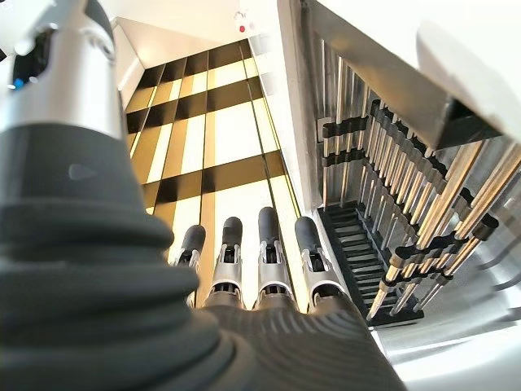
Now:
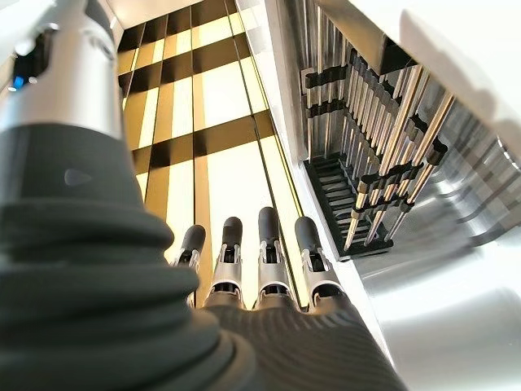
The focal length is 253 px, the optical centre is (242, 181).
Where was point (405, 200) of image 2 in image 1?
[443, 273]
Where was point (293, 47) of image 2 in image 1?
[310, 97]
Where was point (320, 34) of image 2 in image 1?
[340, 85]
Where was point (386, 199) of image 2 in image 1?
[421, 271]
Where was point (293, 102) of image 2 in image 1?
[308, 150]
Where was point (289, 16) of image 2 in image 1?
[307, 68]
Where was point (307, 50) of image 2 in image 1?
[324, 100]
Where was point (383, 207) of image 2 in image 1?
[417, 280]
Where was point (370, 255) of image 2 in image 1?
[397, 326]
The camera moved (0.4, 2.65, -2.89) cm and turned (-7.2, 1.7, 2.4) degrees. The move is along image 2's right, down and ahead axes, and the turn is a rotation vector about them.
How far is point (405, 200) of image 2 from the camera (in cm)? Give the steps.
Same point in image 1: (443, 273)
Lens distortion: too large to triangulate
Estimated depth ≈ 30.0 cm
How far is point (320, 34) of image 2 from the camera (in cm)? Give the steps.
Same point in image 1: (340, 85)
Lens distortion: small
Without the rotation = (340, 85) rotated by (7.2, -1.7, -2.4) degrees = (332, 44)
Disparity in x = 332 − 320 = 12 px
Pixels from centre = 332 − 242 = 90 px
Depth = (focal length × move right − pixels from centre × move ahead) ÷ disparity = (253 × 0.4 − 90 × (-2.89)) ÷ 12 = (101.2 − (-260.1)) ÷ 12 = 361.3 ÷ 12 = 30.1 cm
